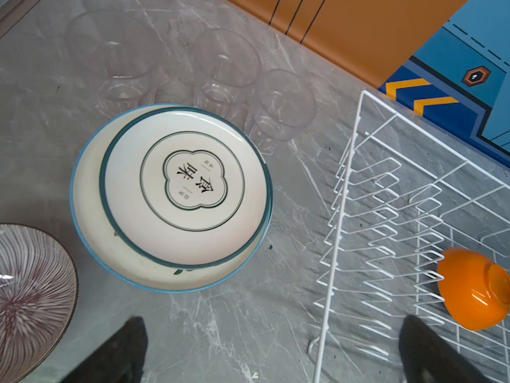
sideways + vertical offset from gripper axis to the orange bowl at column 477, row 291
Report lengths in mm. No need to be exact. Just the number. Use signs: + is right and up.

296, -212

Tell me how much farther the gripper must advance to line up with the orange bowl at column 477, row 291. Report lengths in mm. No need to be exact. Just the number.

205

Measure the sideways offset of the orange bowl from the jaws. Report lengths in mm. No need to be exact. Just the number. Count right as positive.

296

